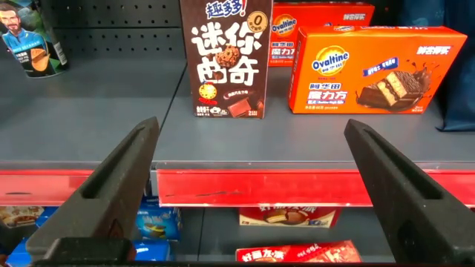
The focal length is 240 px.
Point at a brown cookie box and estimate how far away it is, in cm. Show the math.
Location: (226, 62)
Edges: (187, 58), (267, 58)
Span in the image = 267 - 187 = 80 px
Physical span ≈ 8.6 cm
Distance from the camera = focal length × physical span / span in the image = 240 × 8.6 / 80 = 25.8 cm
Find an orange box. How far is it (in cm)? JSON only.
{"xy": [375, 70], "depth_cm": 28.1}
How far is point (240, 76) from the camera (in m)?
0.273
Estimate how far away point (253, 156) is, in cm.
25.7
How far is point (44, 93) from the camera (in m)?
0.366
